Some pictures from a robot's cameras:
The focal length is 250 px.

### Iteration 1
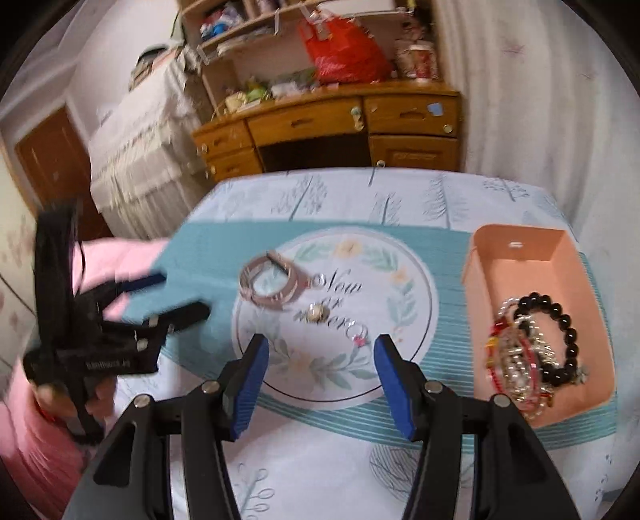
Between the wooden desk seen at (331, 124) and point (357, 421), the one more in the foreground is point (357, 421).
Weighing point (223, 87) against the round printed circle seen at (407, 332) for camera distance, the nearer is the round printed circle seen at (407, 332).
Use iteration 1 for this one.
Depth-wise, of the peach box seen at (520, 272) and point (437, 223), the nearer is the peach box seen at (520, 272).
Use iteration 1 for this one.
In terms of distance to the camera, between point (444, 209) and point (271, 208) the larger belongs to point (271, 208).

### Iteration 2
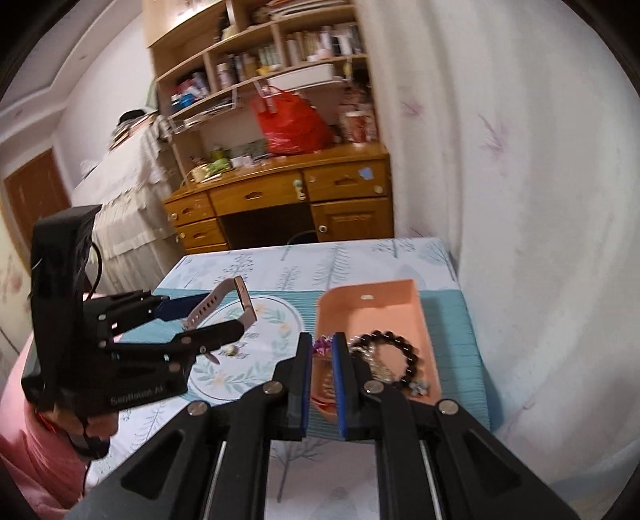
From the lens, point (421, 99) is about 429 mm away.
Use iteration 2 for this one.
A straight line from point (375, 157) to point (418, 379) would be 837 mm long.

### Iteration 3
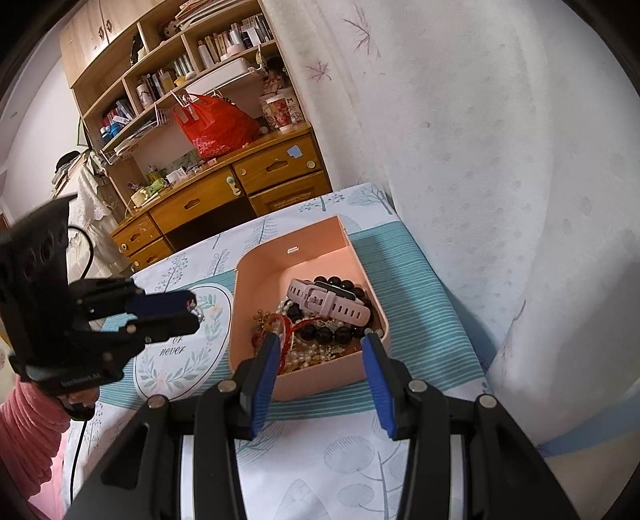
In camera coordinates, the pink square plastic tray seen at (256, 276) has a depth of 299 mm.
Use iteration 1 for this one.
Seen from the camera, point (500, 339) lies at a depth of 115 mm.

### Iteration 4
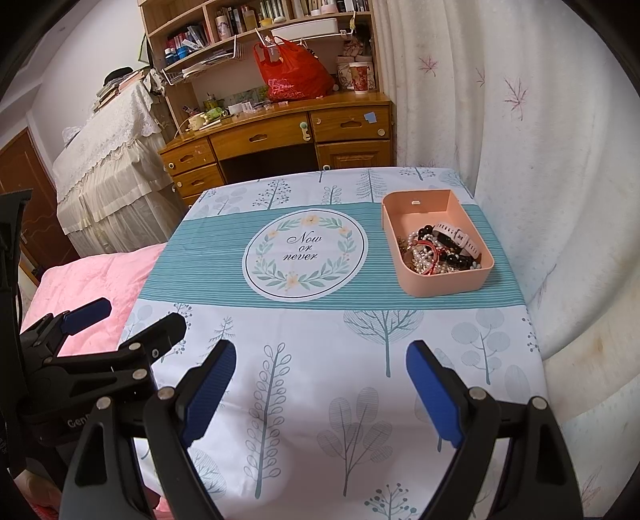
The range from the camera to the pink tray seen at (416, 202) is 381 mm.
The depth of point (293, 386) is 254 mm.
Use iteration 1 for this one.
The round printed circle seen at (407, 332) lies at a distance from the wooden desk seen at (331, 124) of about 861 mm.
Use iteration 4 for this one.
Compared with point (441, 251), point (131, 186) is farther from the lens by 728 mm.
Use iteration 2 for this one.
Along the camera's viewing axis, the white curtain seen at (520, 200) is 141 mm out.
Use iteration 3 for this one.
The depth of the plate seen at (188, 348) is 272 mm.
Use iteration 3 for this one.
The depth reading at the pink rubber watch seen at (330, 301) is 179 mm.
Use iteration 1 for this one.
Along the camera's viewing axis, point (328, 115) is 767 mm out.
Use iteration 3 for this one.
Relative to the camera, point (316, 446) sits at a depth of 154 mm.
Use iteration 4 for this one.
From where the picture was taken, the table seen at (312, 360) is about 271 mm away.
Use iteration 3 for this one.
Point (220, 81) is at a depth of 774 mm.
